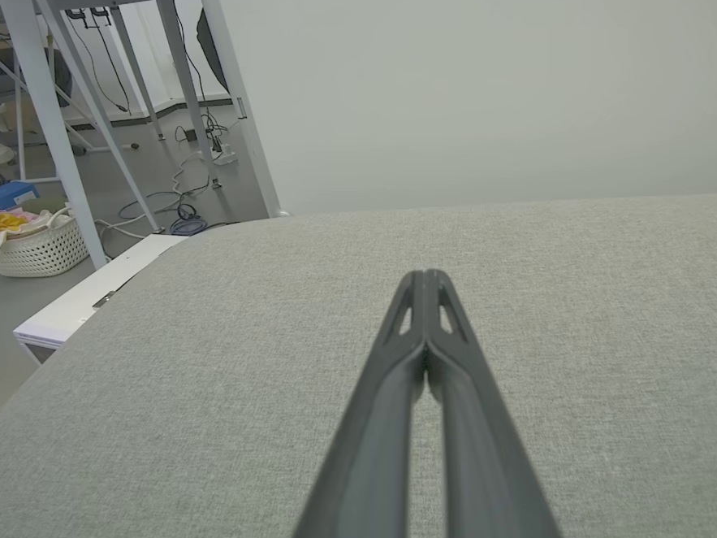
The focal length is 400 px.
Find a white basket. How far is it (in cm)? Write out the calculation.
Location: (39, 254)
Opposite edges: (27, 235), (47, 275)
Size in the image = √((47 - 27)² + (275 - 235)²) = 45 px
Physical size ≈ 12.5 cm
Distance = focal length × physical size / size in the image = 400 × 12.5 / 45 = 111.1 cm
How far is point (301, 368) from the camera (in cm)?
27.5
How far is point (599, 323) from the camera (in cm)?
27.6
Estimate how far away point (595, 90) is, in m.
0.601
